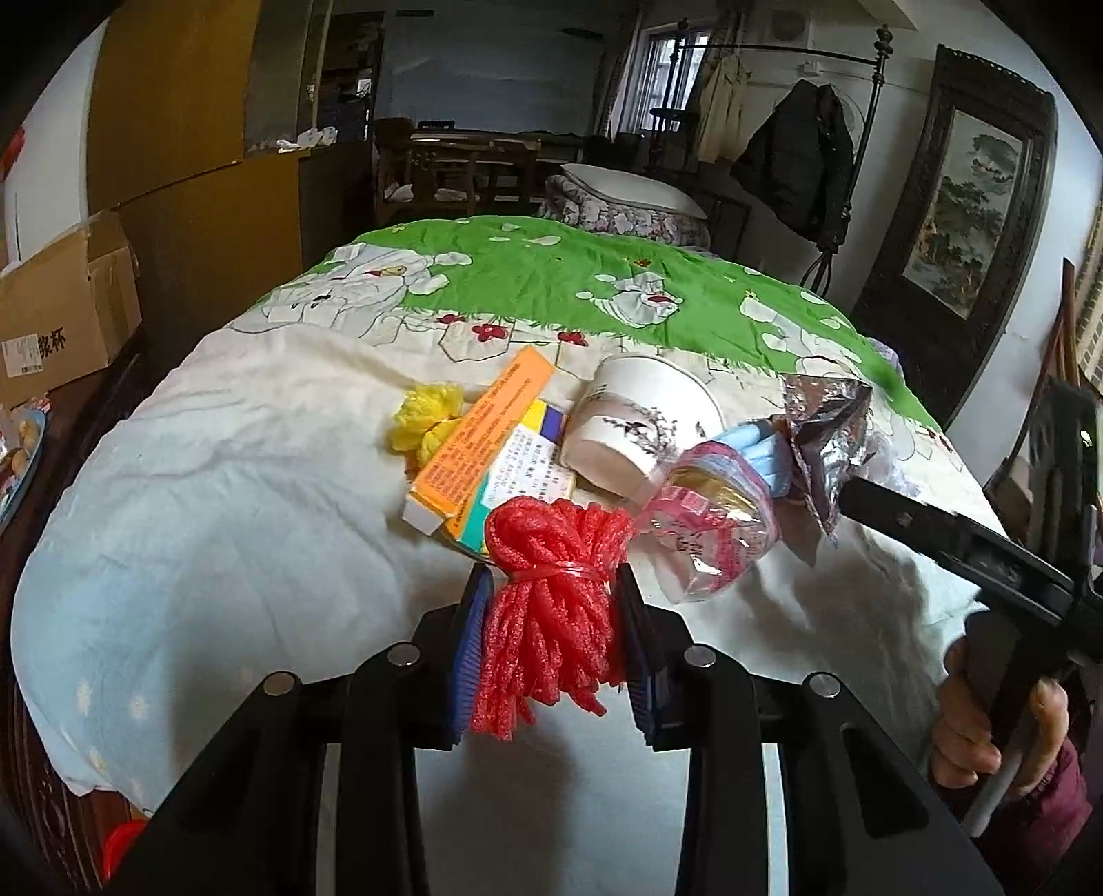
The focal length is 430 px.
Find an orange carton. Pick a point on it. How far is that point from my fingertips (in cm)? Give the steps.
Where the fingertips would meet: at (554, 579), depth: about 13.1 cm
Orange carton: at (457, 468), depth: about 16.3 cm
Forward = object depth - fingertip depth = 16.3 - 13.1 = 3.2 cm
Right of the fingertips: about -3.8 cm
Down from the fingertips: about -3.5 cm
Straight-line distance = sqrt(forward^2 + right^2 + down^2) = sqrt(3.2^2 + (-3.8)^2 + (-3.5)^2) = 6.1 cm
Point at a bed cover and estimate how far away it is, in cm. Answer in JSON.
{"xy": [227, 540], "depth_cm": 15.5}
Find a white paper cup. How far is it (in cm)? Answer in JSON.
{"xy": [641, 412], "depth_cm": 21.0}
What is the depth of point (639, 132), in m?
2.48
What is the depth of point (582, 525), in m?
0.12
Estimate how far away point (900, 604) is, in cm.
19.1
